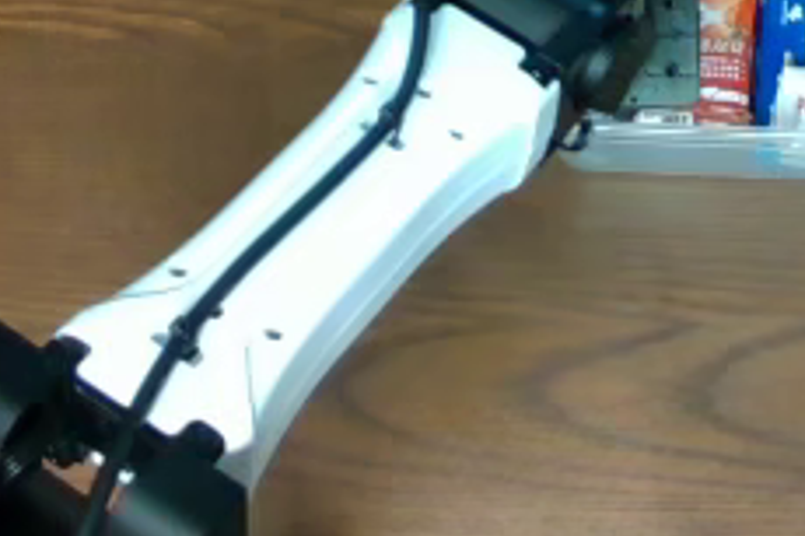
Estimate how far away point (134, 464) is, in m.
0.459
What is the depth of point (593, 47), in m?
0.554
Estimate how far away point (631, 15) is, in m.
0.581
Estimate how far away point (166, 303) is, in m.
0.456
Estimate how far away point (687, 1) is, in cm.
73.3
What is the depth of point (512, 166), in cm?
55.0
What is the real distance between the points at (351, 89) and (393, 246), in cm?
5.5
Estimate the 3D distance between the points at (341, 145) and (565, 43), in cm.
8.7
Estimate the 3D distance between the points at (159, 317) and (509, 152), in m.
0.135
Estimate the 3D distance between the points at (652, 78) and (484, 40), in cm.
20.9
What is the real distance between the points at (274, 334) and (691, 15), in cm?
32.6
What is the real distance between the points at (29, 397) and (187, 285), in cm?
5.4
